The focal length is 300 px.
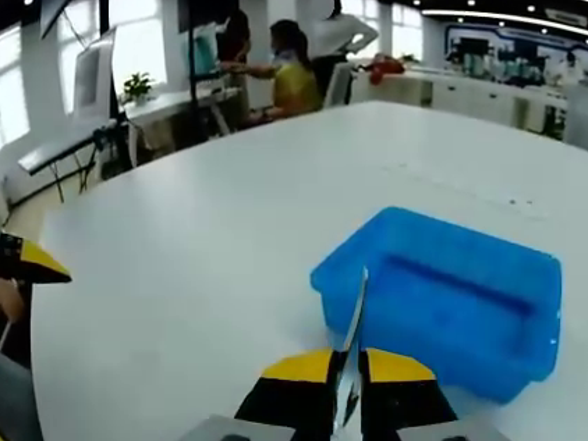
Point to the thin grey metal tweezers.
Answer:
[354,324]

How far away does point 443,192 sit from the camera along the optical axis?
1.244 feet

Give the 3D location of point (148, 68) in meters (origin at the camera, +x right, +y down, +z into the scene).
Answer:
(-2.214, -2.115, 3.493)

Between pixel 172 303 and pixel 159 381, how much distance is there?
0.273 ft

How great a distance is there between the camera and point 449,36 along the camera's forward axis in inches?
172.87

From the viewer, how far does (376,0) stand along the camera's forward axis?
4.554 metres

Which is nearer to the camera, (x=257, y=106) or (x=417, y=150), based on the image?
(x=417, y=150)

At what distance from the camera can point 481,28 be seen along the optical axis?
12.774 ft

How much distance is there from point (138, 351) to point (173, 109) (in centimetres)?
201.5

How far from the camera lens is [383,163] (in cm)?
48.8

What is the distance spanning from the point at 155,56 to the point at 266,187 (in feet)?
14.213

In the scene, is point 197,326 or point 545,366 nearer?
point 545,366

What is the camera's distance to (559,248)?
0.237 m

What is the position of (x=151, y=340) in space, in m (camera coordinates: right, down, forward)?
(-0.126, 0.101, 0.217)

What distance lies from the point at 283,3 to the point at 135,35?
7.044 feet

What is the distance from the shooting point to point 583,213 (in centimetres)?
28.0

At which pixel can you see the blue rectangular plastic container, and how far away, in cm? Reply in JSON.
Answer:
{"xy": [449, 302], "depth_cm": 21.3}

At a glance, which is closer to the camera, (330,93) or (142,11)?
(330,93)

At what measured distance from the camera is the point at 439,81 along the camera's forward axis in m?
2.200
